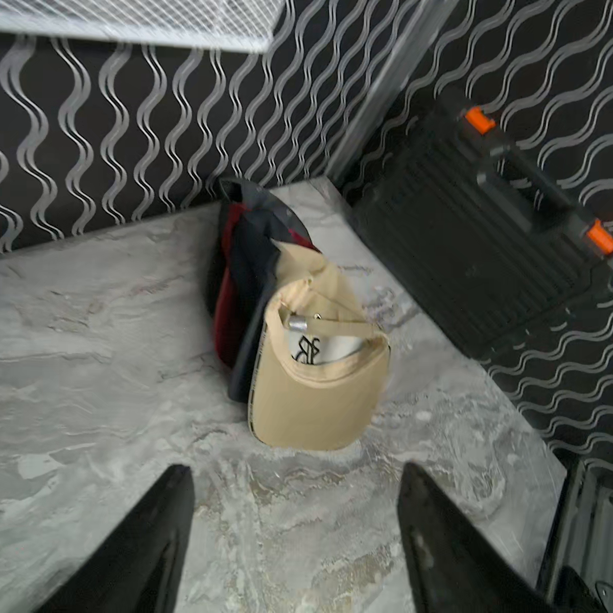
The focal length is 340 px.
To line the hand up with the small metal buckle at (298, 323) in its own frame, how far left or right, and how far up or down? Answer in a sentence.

In gripper coordinates, pointing the fingers straight at the small metal buckle at (298, 323) calls for a shift of 0.1in to the right and 5.3in down.

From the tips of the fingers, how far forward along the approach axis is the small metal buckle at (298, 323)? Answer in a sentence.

Depth-wise, along the approach, the small metal buckle at (298, 323) lies in front of the fingers by 11.6in.

